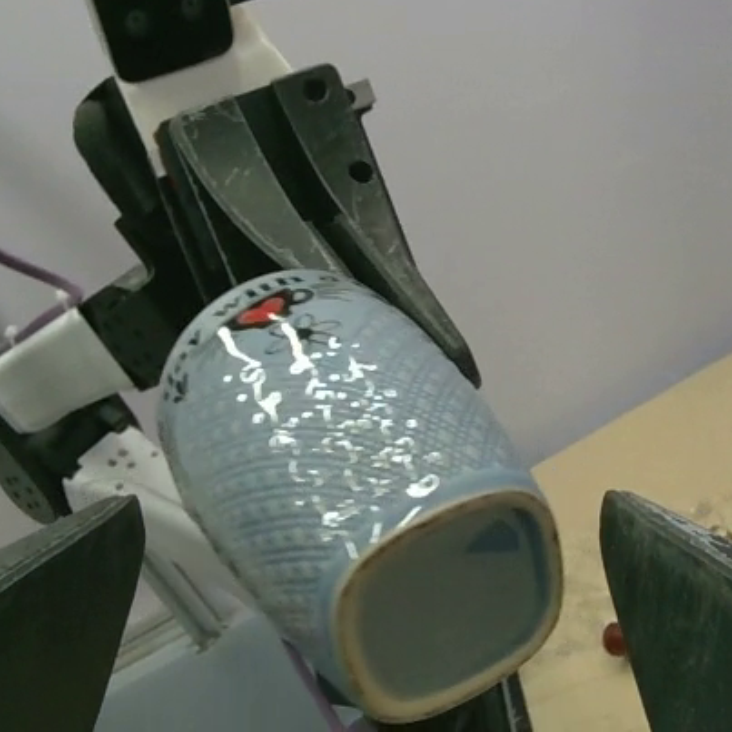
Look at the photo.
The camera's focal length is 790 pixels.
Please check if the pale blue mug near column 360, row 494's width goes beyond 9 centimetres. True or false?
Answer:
false
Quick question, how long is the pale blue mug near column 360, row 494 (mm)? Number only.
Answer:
98
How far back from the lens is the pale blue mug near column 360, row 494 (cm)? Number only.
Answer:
12.4
